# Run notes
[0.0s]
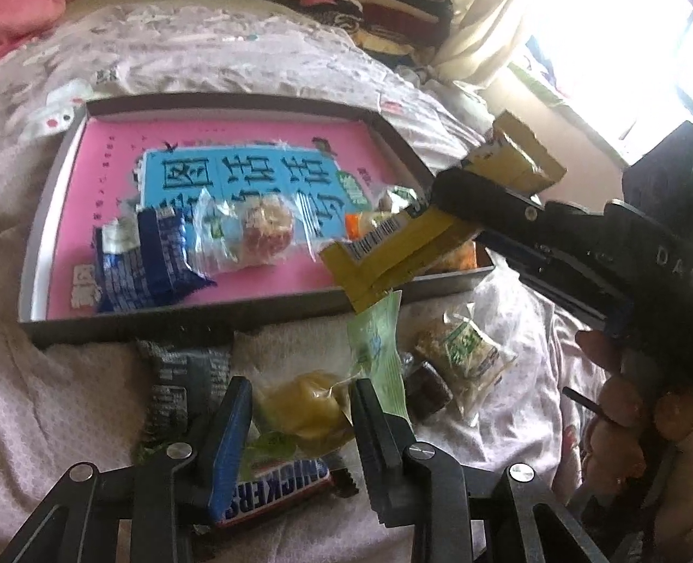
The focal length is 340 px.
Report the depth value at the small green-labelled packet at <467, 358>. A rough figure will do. 20 cm
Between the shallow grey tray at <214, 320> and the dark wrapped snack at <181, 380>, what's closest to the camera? the dark wrapped snack
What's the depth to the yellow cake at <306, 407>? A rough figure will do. 11 cm
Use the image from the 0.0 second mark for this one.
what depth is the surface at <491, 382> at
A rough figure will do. 20 cm
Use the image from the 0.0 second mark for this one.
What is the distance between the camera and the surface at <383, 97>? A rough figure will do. 51 cm
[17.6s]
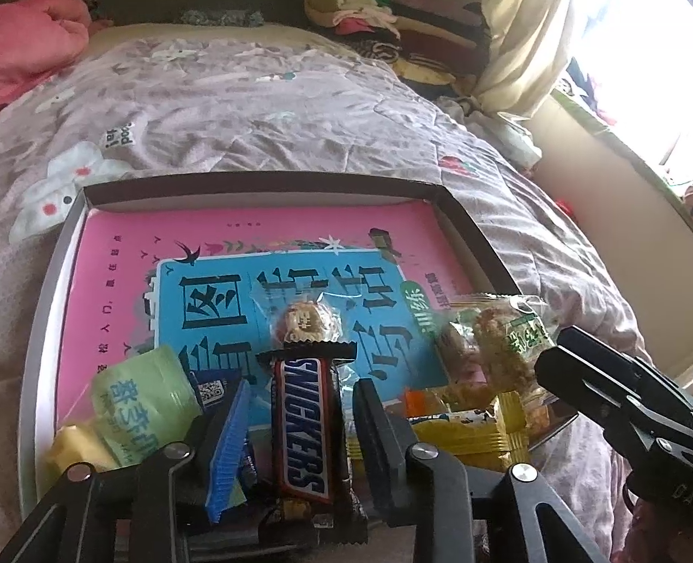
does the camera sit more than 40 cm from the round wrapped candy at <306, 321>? no
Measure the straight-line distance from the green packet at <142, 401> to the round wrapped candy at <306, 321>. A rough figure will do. 8 cm
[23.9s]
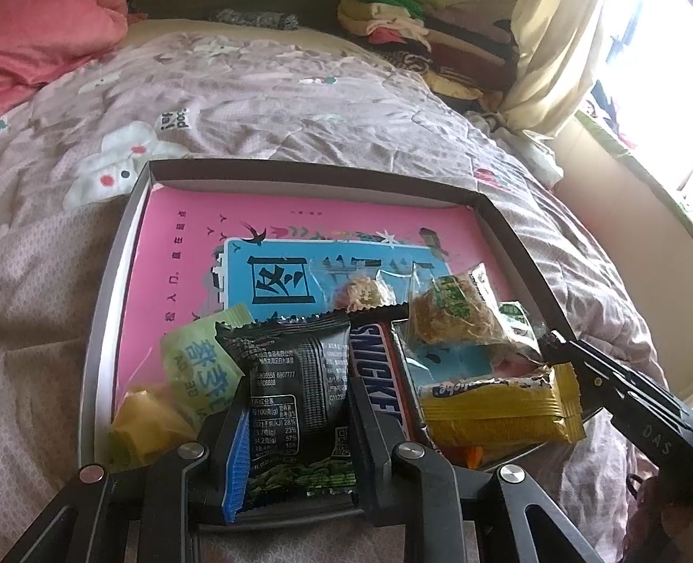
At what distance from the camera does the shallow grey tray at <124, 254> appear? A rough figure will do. 16 cm
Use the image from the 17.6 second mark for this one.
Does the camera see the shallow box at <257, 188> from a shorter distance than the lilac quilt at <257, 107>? yes
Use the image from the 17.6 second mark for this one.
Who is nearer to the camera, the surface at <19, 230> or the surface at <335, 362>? the surface at <335, 362>
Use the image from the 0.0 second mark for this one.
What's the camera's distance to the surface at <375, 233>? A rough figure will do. 14 cm
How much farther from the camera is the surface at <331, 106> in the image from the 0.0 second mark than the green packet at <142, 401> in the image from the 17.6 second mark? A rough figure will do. 21 cm
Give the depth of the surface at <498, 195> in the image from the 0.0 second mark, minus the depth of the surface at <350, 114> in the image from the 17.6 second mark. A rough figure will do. -37 cm
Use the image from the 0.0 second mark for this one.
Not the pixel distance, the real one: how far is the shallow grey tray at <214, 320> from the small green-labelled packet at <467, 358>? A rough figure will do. 15 cm
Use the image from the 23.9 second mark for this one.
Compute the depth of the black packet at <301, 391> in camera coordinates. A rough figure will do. 10 cm
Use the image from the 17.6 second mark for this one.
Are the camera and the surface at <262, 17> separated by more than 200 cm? no
